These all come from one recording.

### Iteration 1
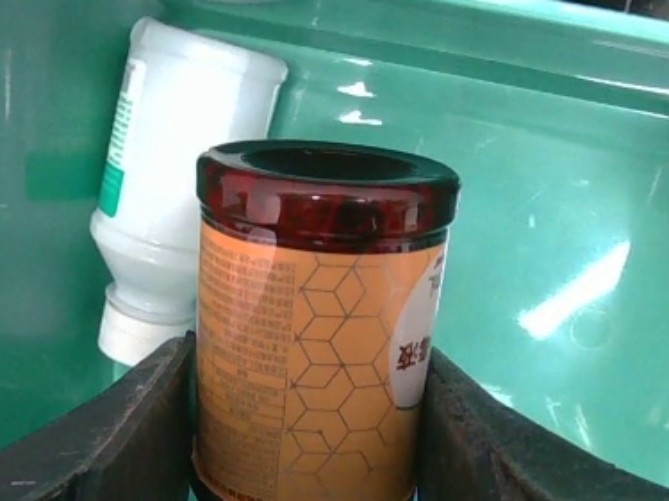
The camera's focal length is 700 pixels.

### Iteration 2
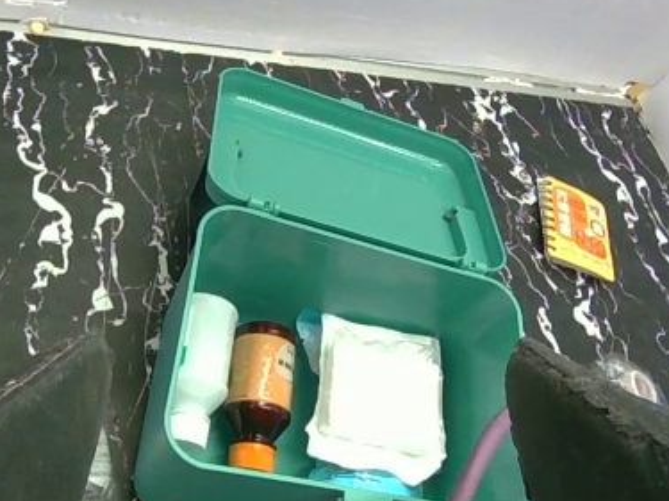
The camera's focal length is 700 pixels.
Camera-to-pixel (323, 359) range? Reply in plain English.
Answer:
I'd estimate 18.7 inches.
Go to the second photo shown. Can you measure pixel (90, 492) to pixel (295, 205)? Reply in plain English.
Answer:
Best guess: 8.7 inches.
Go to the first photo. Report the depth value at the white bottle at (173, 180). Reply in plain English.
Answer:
7.5 inches from the camera.
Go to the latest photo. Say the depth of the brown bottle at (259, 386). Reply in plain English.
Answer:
17.4 inches from the camera.
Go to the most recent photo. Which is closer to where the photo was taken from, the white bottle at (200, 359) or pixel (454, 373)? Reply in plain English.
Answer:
That's the white bottle at (200, 359).
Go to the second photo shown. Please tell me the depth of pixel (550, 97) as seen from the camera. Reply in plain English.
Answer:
That's 33.0 inches.
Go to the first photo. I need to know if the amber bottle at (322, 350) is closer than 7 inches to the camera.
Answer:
Yes
